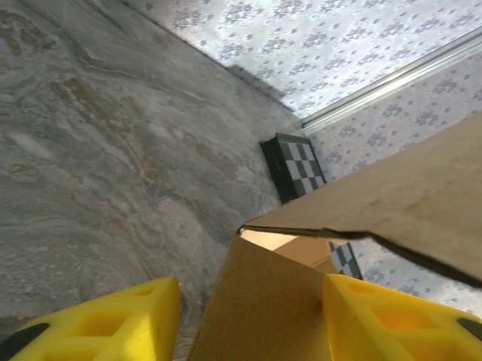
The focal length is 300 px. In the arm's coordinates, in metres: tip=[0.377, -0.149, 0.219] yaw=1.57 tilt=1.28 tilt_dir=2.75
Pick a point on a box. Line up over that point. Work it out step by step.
Box: at (250, 313)
Going straight down, the gripper lands at: (247, 292)
Offset right in the picture ≈ 0.003 m
Offset up in the picture ≈ -0.006 m
Picture right, in the arm's axes = (cos(yaw), sin(yaw)) = (cos(1.57), sin(1.57)) = (0.001, 1.000)
Picture up, in the arm's axes = (-sin(yaw), cos(yaw)) = (-1.000, 0.001)
Move = offset right · picture right + offset up · picture up = 0.003 · (0.001, 1.000) + (-0.006) · (-1.000, 0.001) = (0.006, 0.003) m
Goal = tip + move = (0.377, -0.149) + (0.006, 0.003) = (0.383, -0.146) m
Length of the move = √(0.006² + 0.003²) = 0.007 m
Lined up before moving (within 0.02 m)? 0.007 < 0.02, so yes
